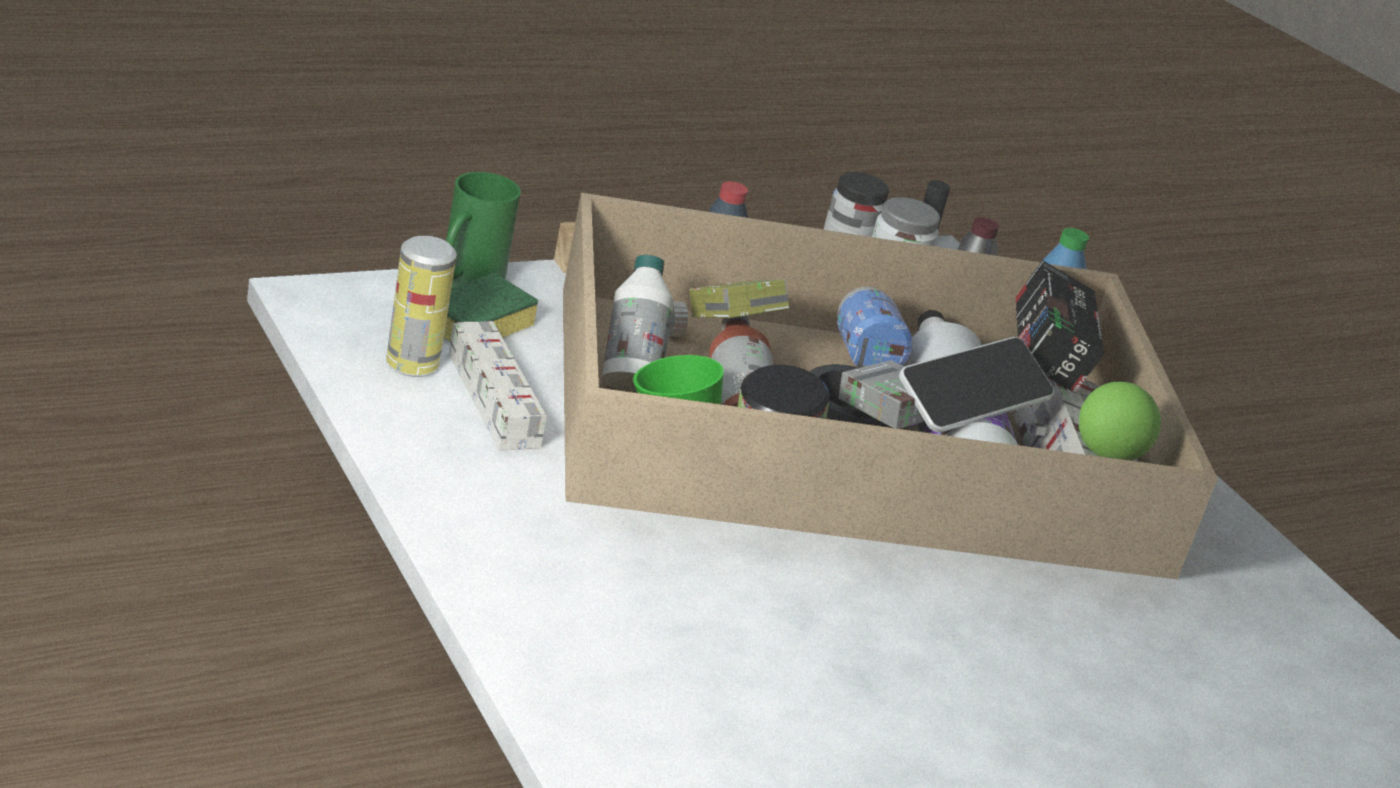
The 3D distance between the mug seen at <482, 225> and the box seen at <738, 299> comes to 29 cm.
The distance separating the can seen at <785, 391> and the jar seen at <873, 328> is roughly 18 cm.
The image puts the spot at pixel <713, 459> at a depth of 185 cm.
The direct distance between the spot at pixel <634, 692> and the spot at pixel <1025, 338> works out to 65 cm.
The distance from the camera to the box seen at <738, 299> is 204 cm.
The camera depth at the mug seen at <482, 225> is 211 cm.
